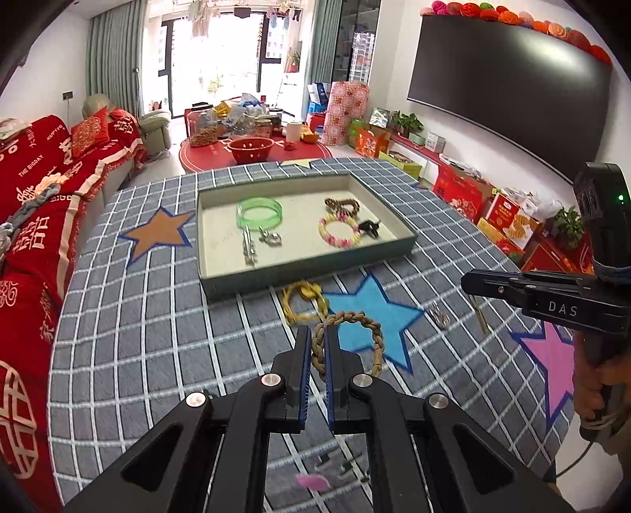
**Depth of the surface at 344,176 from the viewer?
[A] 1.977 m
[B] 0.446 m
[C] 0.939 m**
B

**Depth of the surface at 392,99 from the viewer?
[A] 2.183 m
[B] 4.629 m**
A

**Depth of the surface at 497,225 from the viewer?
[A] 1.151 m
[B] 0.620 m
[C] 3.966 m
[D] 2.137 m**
A

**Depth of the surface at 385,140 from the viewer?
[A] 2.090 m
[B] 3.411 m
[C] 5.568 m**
A

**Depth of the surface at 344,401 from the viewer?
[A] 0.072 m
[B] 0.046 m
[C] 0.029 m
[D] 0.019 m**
A

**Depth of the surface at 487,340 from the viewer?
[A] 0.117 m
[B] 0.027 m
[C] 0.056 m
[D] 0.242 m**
D

